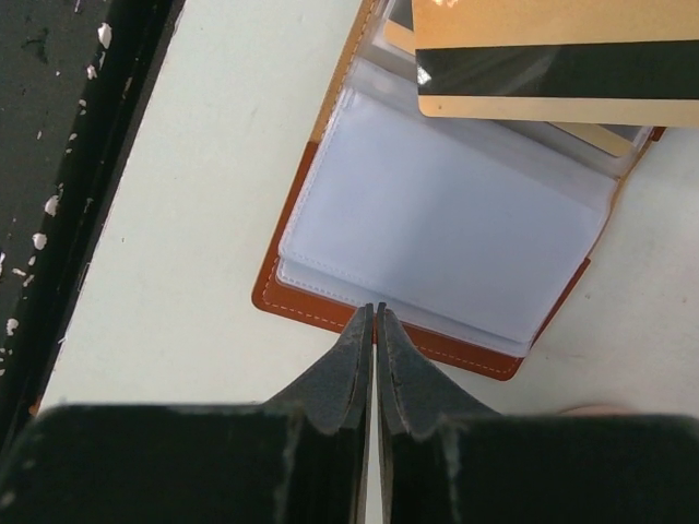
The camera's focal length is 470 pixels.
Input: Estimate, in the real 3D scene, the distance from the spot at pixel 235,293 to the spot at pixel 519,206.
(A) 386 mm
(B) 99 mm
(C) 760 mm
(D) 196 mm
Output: B
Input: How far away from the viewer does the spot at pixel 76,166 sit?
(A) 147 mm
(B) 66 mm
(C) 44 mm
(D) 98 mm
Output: A
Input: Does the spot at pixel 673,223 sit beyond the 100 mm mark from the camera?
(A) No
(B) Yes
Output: B
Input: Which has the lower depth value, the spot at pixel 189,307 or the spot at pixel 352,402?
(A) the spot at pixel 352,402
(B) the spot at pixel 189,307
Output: A
